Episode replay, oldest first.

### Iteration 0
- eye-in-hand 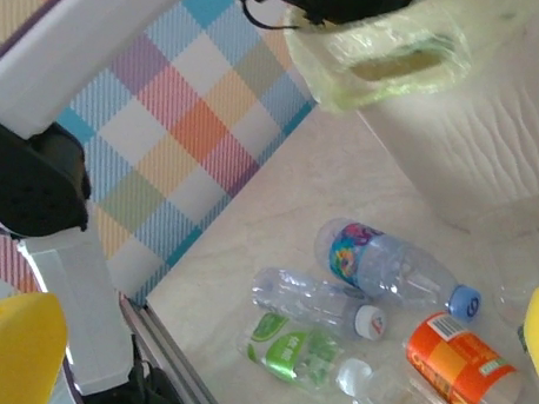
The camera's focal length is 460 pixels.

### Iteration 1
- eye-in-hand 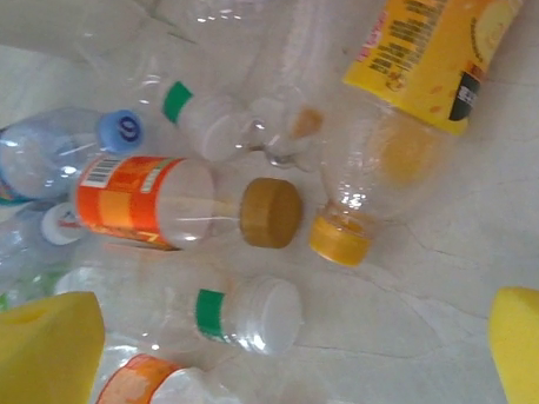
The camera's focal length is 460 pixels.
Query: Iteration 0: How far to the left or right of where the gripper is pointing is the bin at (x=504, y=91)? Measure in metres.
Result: 0.171 m to the right
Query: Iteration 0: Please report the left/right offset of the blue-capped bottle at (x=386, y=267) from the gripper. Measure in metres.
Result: 0.103 m to the right
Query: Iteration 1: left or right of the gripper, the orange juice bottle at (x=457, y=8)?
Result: right
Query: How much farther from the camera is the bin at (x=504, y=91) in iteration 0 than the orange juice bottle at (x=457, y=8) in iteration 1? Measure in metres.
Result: 0.176 m
